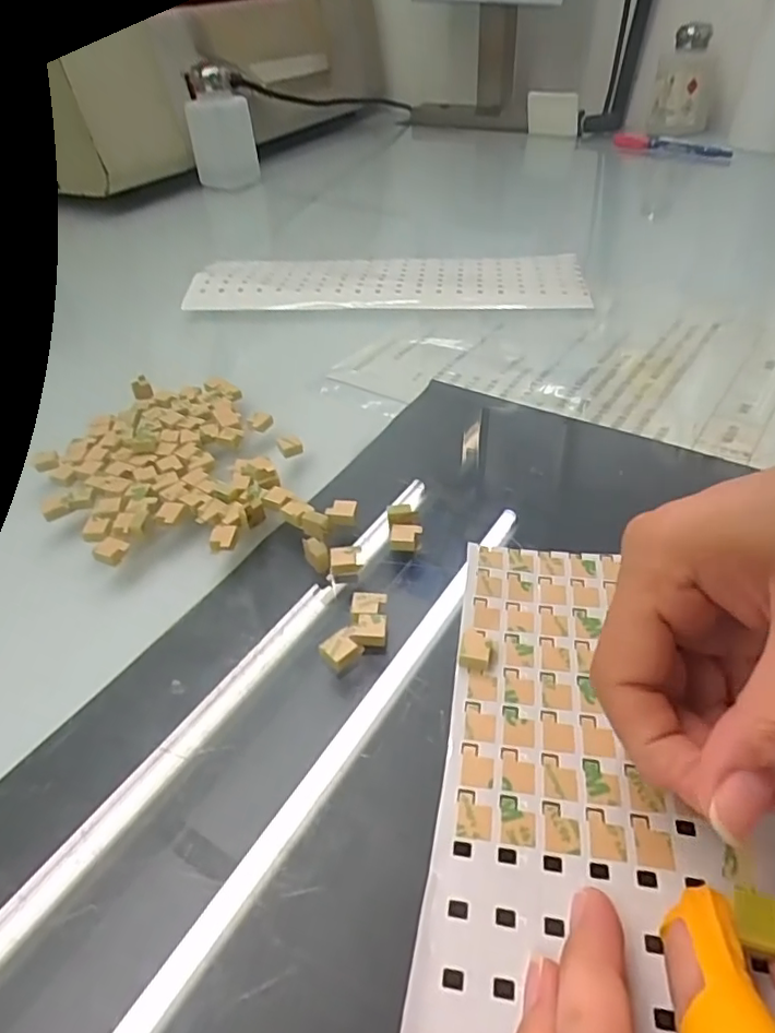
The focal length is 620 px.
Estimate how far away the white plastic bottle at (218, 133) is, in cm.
64.7
